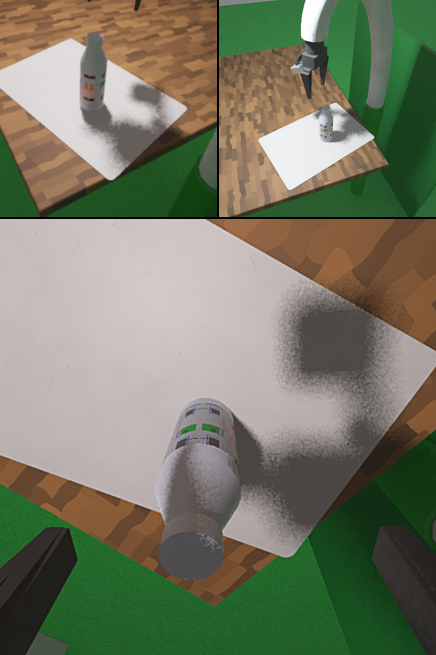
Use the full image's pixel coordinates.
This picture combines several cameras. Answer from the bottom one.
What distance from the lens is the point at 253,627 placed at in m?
1.652

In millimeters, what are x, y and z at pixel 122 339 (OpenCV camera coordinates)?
(-80, -82, 256)

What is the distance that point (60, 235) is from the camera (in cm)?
22.6

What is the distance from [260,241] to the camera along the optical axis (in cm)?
22.7

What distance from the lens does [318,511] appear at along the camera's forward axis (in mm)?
329

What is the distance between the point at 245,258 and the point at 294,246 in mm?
38

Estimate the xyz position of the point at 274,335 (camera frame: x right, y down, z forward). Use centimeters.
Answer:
(4.8, -8.6, 25.3)

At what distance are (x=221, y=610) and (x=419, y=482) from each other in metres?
1.539

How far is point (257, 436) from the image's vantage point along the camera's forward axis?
292mm

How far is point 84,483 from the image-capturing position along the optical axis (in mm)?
316

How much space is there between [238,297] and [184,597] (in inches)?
63.79

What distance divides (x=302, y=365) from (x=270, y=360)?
28mm

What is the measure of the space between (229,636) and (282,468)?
1.748m

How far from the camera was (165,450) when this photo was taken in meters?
0.299

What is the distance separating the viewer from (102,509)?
33.1 cm

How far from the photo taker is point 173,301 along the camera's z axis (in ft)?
0.799

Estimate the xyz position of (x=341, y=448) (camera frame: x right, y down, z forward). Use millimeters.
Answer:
(123, 12, 297)

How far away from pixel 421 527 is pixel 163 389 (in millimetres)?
306
